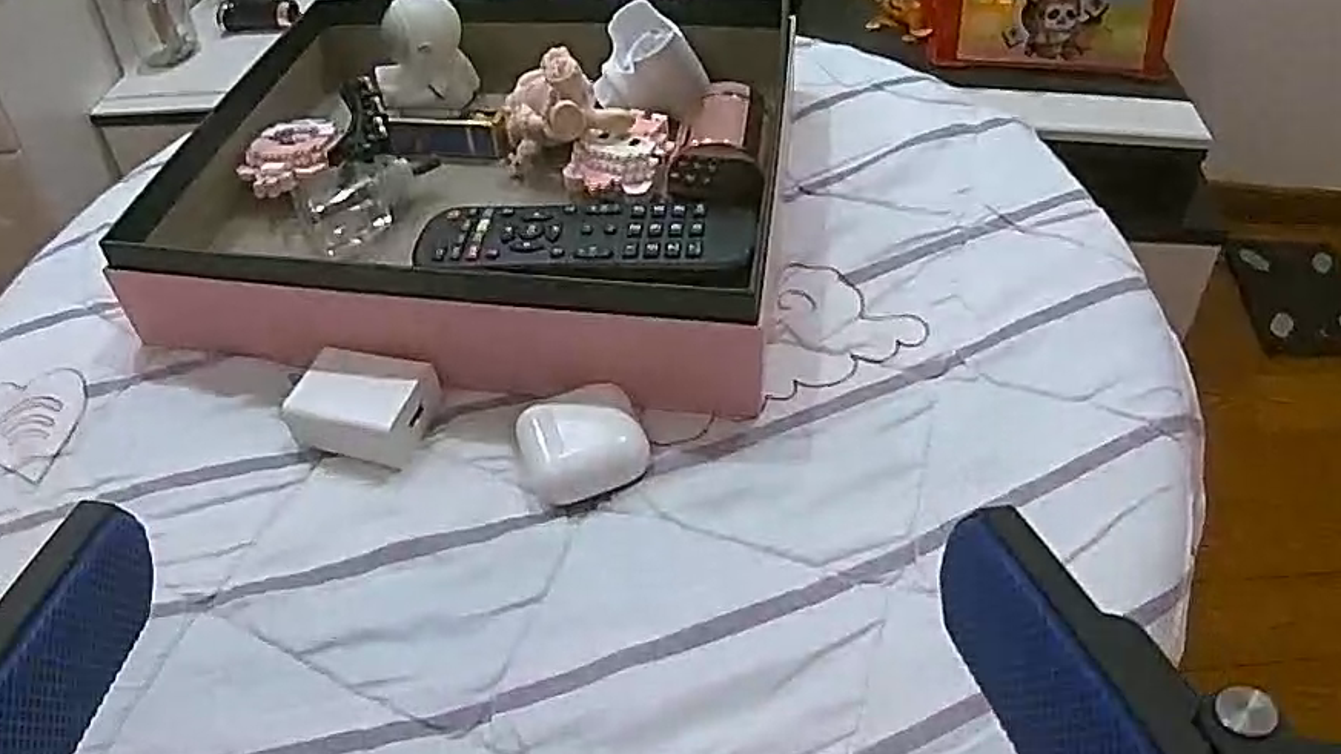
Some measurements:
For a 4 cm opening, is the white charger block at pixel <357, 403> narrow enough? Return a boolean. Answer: False
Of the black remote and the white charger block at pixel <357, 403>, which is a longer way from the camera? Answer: The black remote.
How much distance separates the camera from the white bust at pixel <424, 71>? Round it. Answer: 51 cm.
